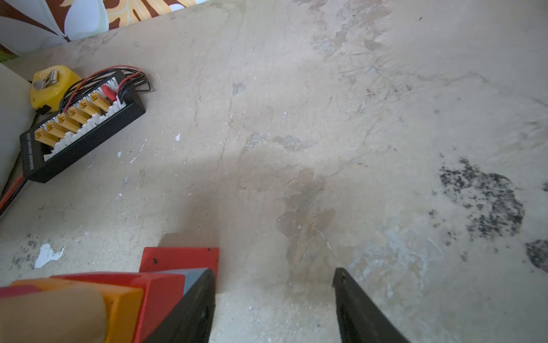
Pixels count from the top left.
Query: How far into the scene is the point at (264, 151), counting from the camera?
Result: approximately 18.9 centimetres
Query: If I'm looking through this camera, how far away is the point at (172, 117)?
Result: approximately 22.6 centimetres
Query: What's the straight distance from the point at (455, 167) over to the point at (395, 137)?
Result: approximately 4.9 centimetres
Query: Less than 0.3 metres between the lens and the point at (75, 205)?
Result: yes
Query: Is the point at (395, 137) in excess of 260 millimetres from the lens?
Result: no
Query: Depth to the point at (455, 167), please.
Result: approximately 15.5 centimetres
